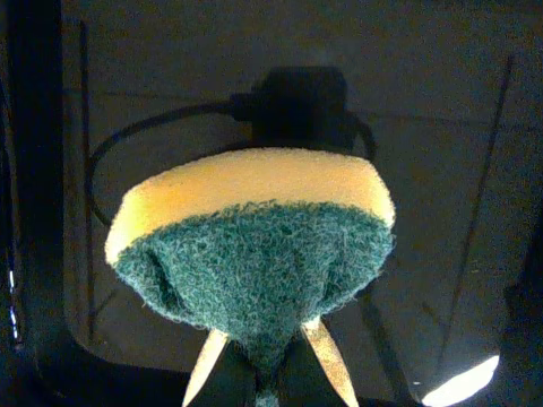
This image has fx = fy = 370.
What distance separates the black tray at pixel <191, 92> from the camera (millimeters)? Return JSON.
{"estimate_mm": 106}
Distance of the surface at <121, 311> from the lens (millimeters)? Return JSON.
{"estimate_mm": 125}
Camera-wise, the surface at <183, 283> or the surface at <282, 44>, which is closer? Return JSON.
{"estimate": "surface at <183, 283>"}
Along the viewing direction, how far away is the surface at <152, 97> (millimeters)? Return JSON.
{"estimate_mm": 107}
Can you measure the surface at <35, 103> to the black tray at pixel <191, 92> (millimeters)? Return JSON.
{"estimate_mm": 46}
What's the camera's distance to the surface at <70, 146> (millimeters)? Return JSON.
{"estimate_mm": 112}
